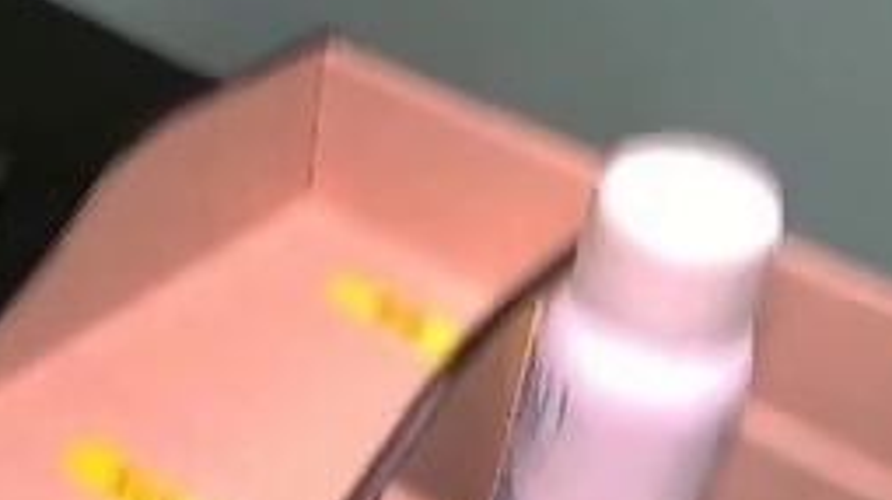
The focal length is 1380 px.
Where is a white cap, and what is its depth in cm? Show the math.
Location: (683, 225)
Opposite edges: (591, 210), (768, 265)
Size in the image = √((768 − 591)² + (265 − 210)²) = 185 px
Actual size ≈ 3.3 cm
Depth = focal length × actual size / size in the image = 1380 × 3.3 / 185 = 24.6 cm
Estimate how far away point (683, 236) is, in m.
0.250
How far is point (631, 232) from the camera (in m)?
0.252
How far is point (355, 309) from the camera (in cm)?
40.1
